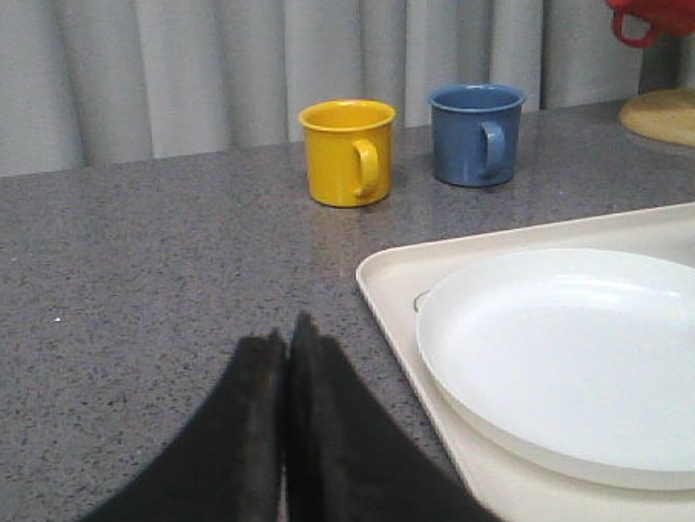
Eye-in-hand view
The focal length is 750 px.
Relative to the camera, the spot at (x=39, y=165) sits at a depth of 702 millimetres.
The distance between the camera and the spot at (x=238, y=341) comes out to 444 millimetres.
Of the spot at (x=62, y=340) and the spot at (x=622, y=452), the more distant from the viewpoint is the spot at (x=62, y=340).
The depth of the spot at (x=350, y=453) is 84 millimetres.
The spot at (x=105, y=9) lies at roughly 671 millimetres from the camera.
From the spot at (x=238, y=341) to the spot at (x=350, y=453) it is 367 millimetres.
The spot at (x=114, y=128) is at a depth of 722 millimetres.
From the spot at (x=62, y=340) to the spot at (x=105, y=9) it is 362 millimetres.
